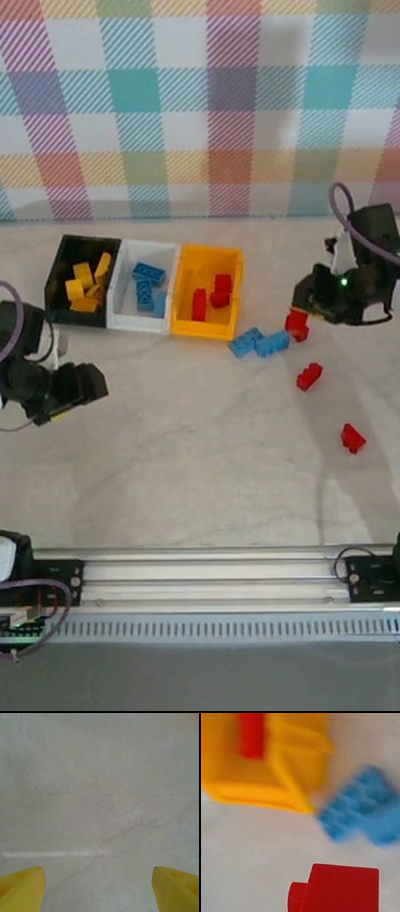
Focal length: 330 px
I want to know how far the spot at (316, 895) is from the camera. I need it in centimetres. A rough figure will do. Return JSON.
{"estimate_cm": 9}
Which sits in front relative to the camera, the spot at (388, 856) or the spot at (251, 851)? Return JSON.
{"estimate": "spot at (388, 856)"}
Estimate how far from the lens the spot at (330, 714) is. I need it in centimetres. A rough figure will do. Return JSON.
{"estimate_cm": 28}
